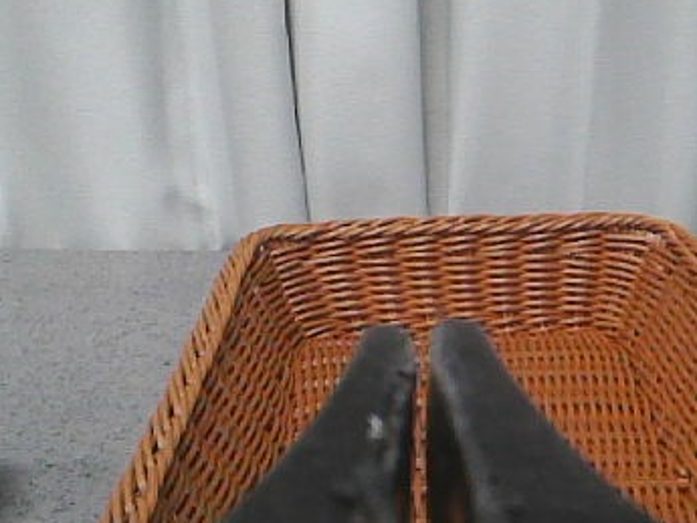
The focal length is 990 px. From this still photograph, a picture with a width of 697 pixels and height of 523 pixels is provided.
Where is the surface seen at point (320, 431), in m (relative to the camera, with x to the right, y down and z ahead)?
(-0.002, 0.014, 0.087)

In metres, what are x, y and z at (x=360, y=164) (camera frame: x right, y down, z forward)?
(0.008, -0.064, 0.653)

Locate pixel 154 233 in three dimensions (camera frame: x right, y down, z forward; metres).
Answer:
(-0.133, -0.020, 0.700)

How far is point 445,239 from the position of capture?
1.765 feet

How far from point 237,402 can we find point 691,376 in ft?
0.647

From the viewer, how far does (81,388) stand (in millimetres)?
536

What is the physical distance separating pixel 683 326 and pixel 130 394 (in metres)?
0.277

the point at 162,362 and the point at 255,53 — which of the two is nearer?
the point at 162,362

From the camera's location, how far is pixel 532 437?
0.278ft

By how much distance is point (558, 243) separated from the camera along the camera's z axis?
1.755ft

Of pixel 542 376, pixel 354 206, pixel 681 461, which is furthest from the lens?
pixel 354 206

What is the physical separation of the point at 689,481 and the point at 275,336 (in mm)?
209

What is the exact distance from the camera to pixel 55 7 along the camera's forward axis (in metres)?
0.641

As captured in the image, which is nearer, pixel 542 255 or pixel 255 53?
pixel 542 255

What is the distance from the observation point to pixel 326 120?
2.099 ft

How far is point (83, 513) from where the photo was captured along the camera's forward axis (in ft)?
1.436

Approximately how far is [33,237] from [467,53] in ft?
1.079

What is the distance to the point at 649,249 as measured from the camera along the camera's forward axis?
521mm

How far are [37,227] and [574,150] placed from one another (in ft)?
1.221

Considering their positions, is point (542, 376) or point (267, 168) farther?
point (267, 168)

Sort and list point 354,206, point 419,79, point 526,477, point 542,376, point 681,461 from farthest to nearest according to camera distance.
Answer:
point 354,206, point 419,79, point 542,376, point 681,461, point 526,477

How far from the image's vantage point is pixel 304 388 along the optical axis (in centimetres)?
49.9

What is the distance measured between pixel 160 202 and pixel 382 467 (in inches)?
24.62
